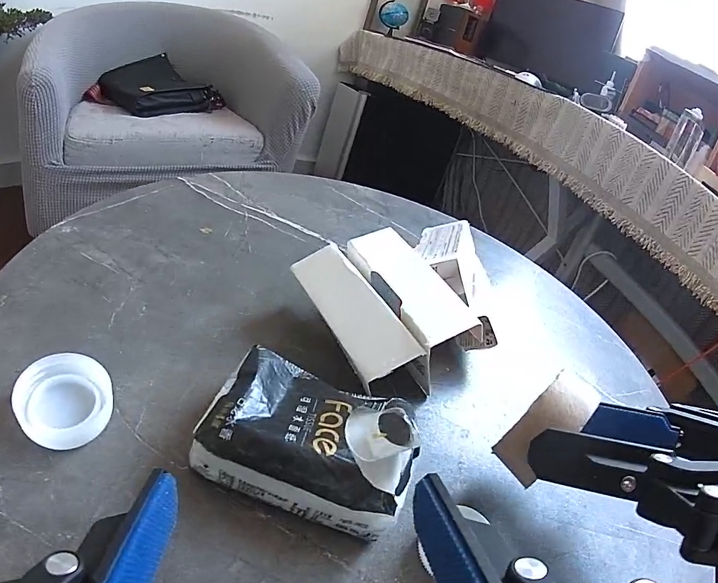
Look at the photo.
[request] Depth of the round grey stone table at (x=182, y=264) from the viewer in millimeters? A rough figure will do.
[reply] 235
[request] Which has the larger depth value, the grey armchair at (x=165, y=141) or pixel (x=359, y=488)?
[reply] grey armchair at (x=165, y=141)
[request] What's the z-distance of the black tissue pack at (x=296, y=457) from the camera in millimeters? A rough figure will do.
[reply] 130
